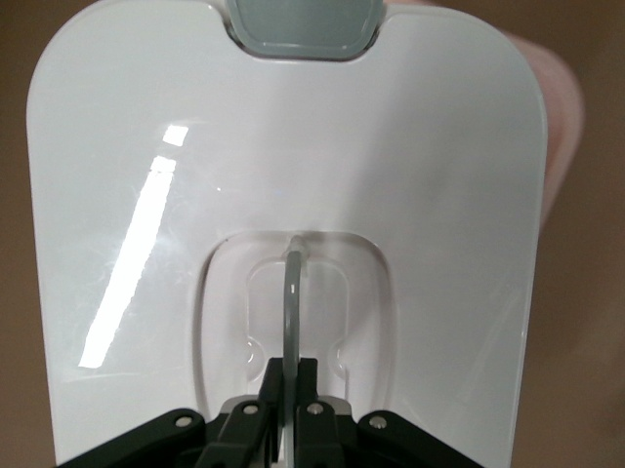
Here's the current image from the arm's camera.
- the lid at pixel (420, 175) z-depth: 17cm
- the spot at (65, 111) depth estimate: 16cm
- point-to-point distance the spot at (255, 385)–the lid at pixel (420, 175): 13cm
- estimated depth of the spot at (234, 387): 19cm
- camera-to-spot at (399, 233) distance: 18cm
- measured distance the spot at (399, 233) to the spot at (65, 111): 16cm
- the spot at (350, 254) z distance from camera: 18cm
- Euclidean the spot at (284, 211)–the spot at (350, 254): 4cm
